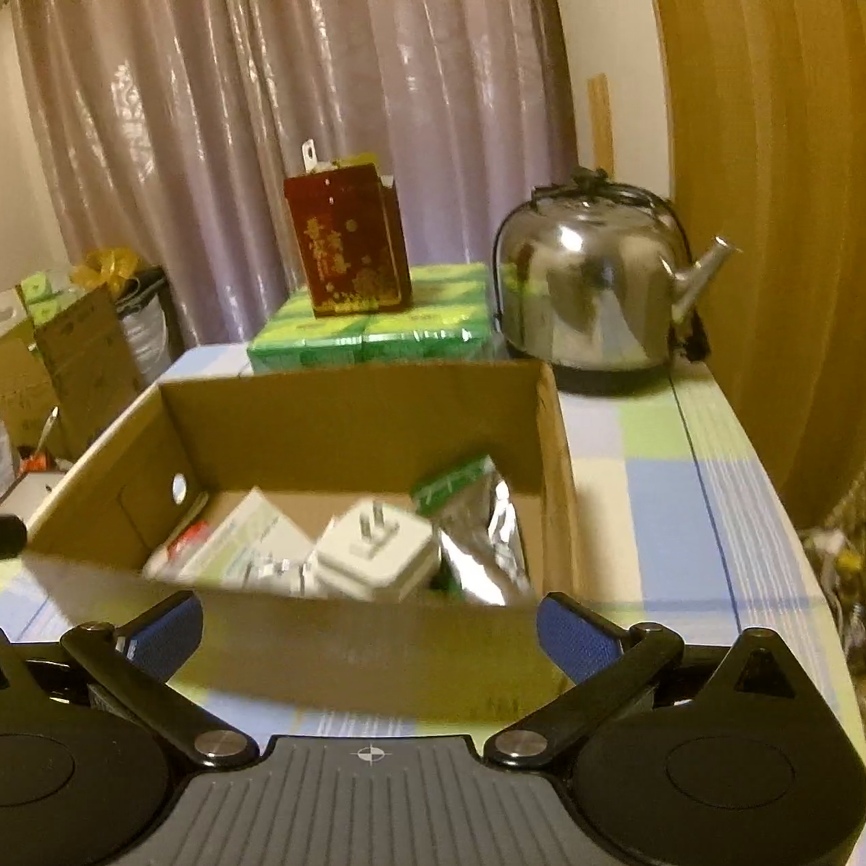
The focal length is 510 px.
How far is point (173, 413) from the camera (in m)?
0.444
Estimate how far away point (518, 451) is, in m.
0.393
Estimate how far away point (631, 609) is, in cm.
31.6
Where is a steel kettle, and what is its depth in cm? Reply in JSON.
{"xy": [594, 279], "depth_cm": 47.9}
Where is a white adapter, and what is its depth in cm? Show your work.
Location: (377, 554)
Edge pixels: (325, 530), (430, 577)
Span in the image = sqrt((430 - 325)^2 + (577 - 530)^2) = 115 px
Real span: about 6.8 cm
Depth = focal length * real span / span in the image = 510 * 6.8 / 115 = 30.2 cm
